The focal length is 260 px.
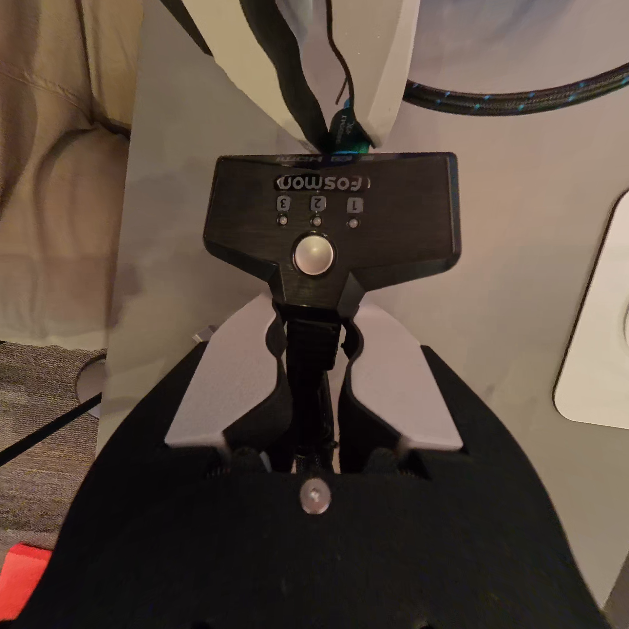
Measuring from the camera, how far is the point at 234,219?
0.341ft

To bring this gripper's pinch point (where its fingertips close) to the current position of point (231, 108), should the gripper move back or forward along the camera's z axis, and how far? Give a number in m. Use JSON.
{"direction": "forward", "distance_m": 0.058}

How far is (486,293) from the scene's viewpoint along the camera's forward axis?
9.43 inches

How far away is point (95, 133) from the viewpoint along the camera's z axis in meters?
0.253

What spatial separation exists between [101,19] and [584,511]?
652 millimetres

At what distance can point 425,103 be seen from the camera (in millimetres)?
103

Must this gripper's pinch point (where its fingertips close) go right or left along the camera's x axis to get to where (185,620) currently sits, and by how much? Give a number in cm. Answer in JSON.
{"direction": "left", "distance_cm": 1.8}

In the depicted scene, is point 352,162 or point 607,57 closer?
point 352,162

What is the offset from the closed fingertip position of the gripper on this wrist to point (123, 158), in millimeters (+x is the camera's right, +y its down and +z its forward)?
(-188, -143, 117)

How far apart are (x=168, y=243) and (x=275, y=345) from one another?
16.8cm

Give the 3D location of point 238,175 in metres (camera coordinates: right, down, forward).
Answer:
(-0.030, -0.054, 0.102)

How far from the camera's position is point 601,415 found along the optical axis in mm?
264

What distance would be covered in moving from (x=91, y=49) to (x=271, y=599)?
0.369 m

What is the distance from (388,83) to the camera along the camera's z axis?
0.286 ft

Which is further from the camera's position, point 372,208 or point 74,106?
point 74,106

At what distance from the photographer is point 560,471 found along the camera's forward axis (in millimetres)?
275

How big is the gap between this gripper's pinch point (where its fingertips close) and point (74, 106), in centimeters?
28.3

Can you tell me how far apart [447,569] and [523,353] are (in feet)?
0.904

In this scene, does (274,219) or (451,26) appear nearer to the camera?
(274,219)

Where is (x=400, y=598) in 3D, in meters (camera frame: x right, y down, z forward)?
(0.012, 0.041, 0.038)

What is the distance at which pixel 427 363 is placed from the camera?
8.4 centimetres

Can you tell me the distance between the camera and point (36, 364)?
34.97 inches

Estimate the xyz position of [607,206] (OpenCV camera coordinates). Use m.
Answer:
(0.262, -0.097, 0.235)

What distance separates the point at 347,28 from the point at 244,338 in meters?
0.098

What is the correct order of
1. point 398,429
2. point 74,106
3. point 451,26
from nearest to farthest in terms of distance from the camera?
point 398,429, point 451,26, point 74,106

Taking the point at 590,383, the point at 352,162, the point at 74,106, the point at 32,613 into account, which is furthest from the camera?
the point at 590,383
